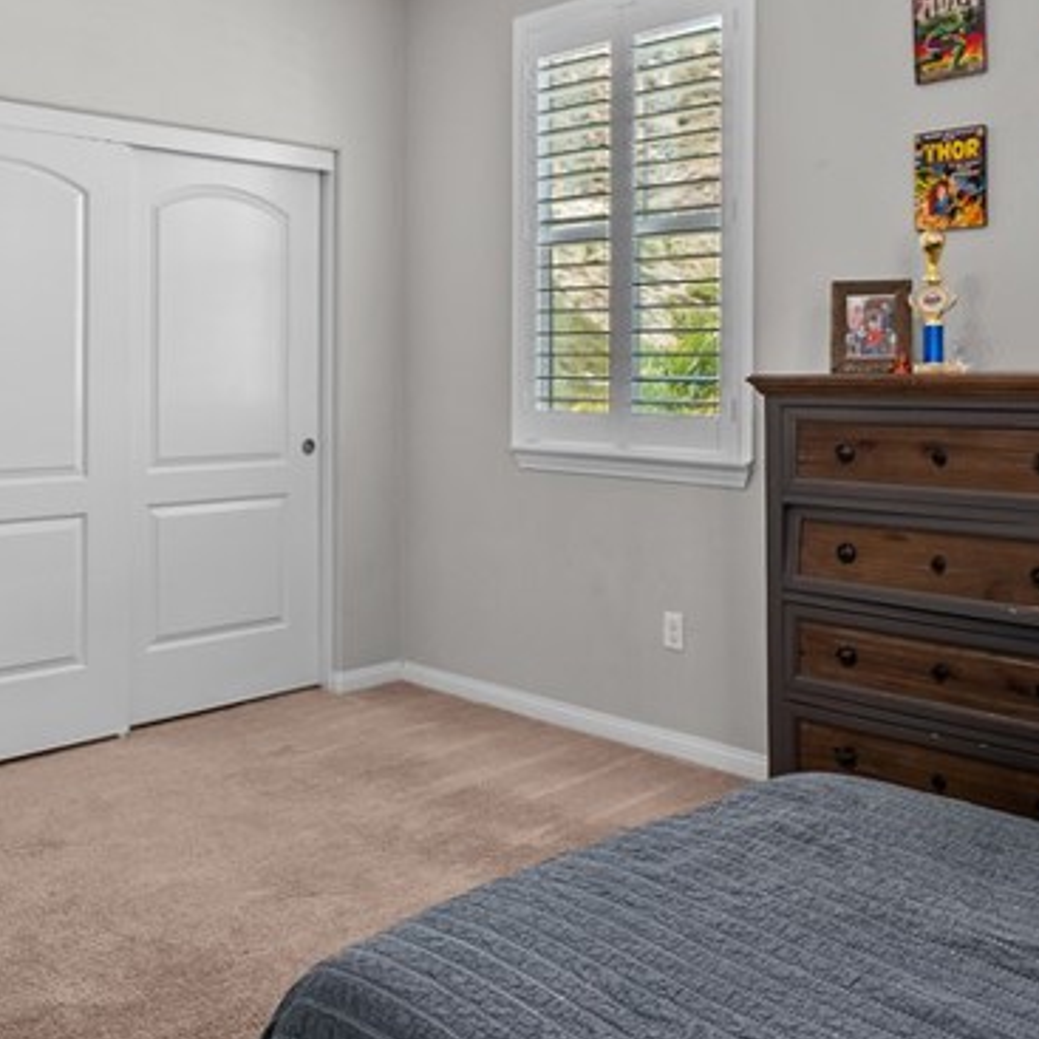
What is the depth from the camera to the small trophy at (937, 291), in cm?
288.5
